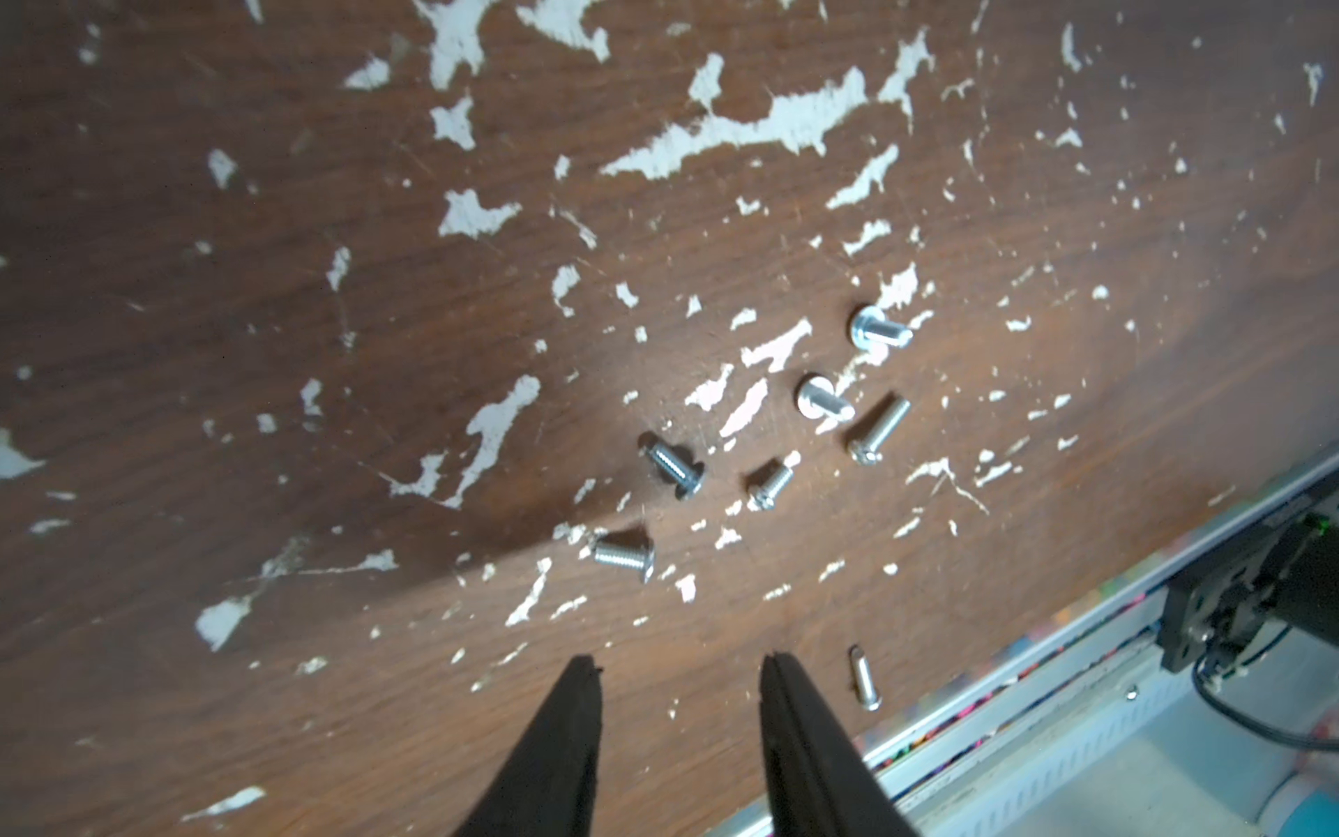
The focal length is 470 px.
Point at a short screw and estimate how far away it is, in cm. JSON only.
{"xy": [876, 329], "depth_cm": 13.1}
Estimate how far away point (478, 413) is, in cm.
10.5
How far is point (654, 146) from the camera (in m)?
0.10
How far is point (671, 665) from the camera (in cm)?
14.9
